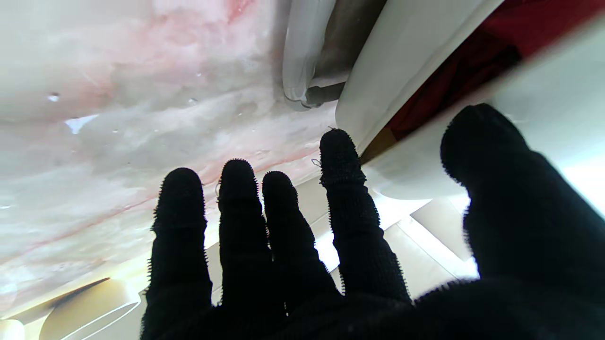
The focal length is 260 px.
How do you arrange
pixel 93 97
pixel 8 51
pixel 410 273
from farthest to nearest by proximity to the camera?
pixel 410 273 > pixel 93 97 > pixel 8 51

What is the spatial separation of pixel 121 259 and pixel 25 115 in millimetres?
326

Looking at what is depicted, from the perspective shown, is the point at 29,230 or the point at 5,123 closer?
the point at 5,123

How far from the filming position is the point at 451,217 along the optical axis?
481 mm

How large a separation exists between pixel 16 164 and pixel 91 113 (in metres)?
0.05

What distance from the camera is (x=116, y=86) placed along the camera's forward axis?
12.4 centimetres

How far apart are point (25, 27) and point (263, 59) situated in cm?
10.1

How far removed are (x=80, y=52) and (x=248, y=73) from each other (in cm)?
8.1

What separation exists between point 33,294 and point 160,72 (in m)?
0.39

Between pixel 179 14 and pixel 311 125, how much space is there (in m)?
0.17

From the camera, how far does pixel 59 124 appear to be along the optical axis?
12.8 cm

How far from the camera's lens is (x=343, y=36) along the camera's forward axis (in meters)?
0.17

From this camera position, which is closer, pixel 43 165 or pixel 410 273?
pixel 43 165

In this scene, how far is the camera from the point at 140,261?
406 millimetres

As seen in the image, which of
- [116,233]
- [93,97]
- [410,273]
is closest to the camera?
[93,97]

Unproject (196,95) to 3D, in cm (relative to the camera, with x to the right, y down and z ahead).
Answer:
(-6.5, -4.5, 15.5)

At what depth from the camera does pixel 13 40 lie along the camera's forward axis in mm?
89

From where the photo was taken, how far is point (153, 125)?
160mm

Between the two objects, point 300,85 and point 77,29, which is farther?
point 300,85

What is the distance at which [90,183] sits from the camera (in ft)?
0.59

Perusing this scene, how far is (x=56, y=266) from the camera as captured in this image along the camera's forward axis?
278 mm

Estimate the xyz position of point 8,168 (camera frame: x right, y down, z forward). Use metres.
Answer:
(-0.159, -0.001, 0.135)

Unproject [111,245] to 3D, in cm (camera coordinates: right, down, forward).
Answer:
(-22.9, 9.1, 30.4)
